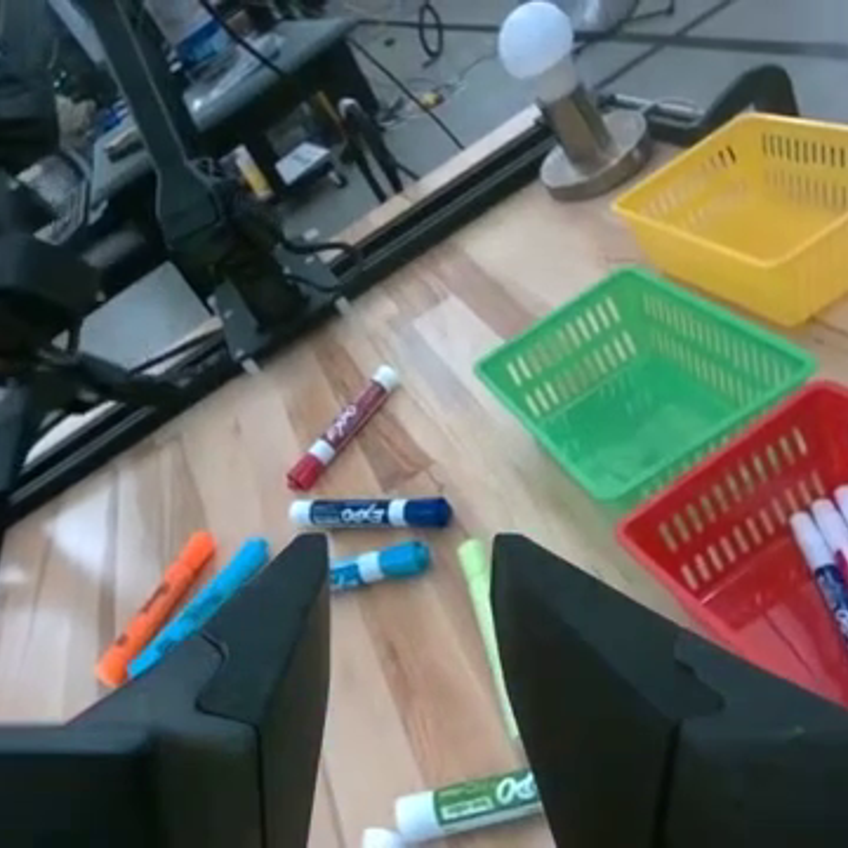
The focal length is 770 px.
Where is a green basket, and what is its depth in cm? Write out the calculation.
Location: (641, 375)
Opposite edges: (545, 444), (723, 309)
Span in the image = √((723 − 545)² + (444 − 309)²) = 223 px
Real span ≈ 12.6 cm
Distance from the camera = focal length × real span / span in the image = 770 × 12.6 / 223 = 43.5 cm
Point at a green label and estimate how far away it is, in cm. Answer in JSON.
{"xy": [493, 797], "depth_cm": 30.7}
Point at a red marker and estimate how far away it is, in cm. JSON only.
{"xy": [363, 408], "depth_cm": 57.8}
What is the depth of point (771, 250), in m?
0.48
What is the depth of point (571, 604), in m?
0.08
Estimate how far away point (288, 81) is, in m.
1.14
